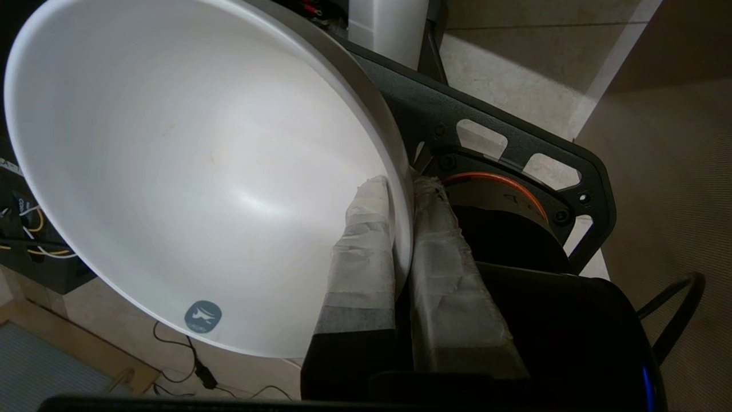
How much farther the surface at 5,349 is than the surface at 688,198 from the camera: 42 inches.
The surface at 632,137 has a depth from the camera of 16 inches.
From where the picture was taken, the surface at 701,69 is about 13 inches away.
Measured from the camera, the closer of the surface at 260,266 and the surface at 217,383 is the surface at 260,266.
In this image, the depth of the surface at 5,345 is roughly 53 inches.
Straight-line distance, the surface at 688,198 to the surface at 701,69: 5 inches.
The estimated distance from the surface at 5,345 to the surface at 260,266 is 71 inches.
